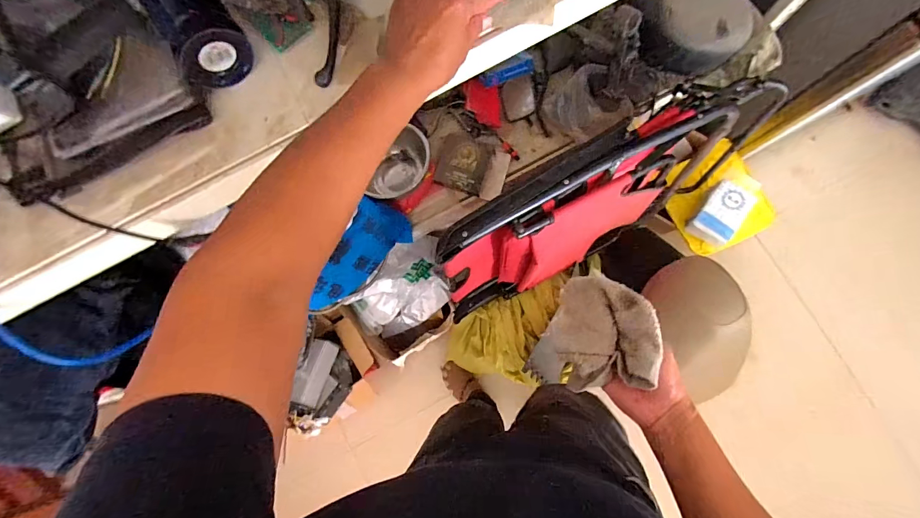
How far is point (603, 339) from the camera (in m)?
0.414
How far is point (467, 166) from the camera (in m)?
0.959
